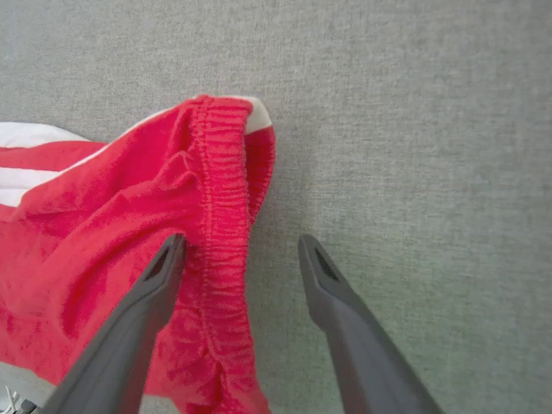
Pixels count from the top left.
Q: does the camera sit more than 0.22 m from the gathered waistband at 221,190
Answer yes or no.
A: no
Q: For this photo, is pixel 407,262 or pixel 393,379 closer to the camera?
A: pixel 393,379
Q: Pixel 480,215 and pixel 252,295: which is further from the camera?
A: pixel 252,295
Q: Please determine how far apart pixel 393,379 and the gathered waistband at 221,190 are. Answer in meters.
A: 0.073 m
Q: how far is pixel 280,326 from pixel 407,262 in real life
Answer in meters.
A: 0.059 m
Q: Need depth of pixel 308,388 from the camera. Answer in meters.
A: 0.123 m
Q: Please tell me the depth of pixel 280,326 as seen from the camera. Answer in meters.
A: 0.127 m
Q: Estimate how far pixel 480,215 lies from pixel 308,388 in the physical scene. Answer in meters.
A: 0.097 m
